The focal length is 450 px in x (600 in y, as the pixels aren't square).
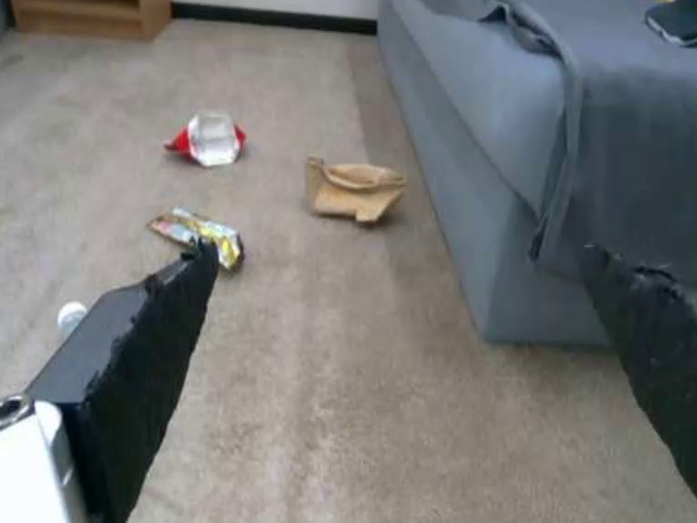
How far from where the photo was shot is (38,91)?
1129 mm

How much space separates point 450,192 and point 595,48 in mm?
327

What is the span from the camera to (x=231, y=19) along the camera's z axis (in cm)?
179.9

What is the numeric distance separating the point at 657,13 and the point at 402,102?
651mm

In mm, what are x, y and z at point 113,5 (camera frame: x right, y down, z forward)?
(-783, -642, 1513)

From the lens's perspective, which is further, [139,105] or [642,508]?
[139,105]

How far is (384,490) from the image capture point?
0.451 m

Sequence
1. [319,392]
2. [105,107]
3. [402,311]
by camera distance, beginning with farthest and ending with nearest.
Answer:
[105,107]
[402,311]
[319,392]

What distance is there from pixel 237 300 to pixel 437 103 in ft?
1.509

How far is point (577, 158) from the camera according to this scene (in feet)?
1.399

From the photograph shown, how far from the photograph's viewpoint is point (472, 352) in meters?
0.596

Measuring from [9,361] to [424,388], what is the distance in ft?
1.615

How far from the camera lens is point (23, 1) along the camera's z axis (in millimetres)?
1453

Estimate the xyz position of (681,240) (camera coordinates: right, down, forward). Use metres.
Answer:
(0.365, -0.017, 0.470)

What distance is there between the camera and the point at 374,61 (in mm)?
1574

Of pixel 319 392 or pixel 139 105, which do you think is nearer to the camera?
pixel 319 392

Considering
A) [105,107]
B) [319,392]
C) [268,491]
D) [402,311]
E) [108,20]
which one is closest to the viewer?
[268,491]

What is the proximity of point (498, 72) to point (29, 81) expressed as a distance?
3.955 feet

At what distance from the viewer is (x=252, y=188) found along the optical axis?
34.17 inches

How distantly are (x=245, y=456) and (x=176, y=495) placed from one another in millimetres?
69

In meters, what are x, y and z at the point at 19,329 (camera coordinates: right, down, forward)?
(-0.412, 0.064, 0.573)

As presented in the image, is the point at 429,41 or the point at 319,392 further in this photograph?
the point at 429,41

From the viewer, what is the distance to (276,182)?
893mm
